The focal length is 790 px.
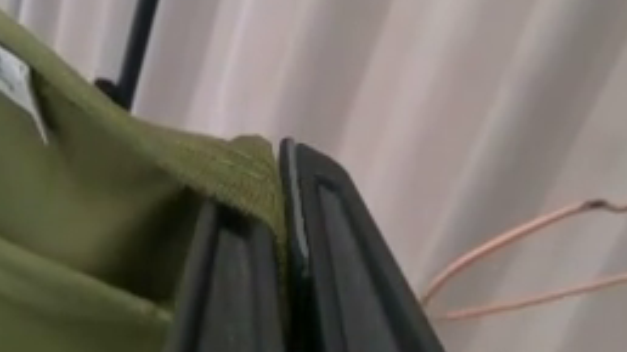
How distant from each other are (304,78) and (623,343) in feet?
2.241

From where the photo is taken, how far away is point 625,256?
113.5cm

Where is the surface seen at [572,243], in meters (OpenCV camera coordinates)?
(0.365, 0.099, 1.188)

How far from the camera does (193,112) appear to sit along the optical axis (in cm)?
170.3

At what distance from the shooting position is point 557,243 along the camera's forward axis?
1.200 metres

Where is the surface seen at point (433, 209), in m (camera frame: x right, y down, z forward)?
(0.190, 0.057, 1.327)

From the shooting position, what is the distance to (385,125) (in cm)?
138.1

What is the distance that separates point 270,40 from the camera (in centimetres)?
151.0

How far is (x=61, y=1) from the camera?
1947mm

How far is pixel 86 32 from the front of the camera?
1.877 m

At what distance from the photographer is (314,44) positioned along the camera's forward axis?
1.442 metres

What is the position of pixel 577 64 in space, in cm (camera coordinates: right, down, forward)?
(36.3, -15.6, 116.3)

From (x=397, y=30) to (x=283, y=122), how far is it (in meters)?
0.265

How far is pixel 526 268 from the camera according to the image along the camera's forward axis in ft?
4.074

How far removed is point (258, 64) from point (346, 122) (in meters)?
0.224
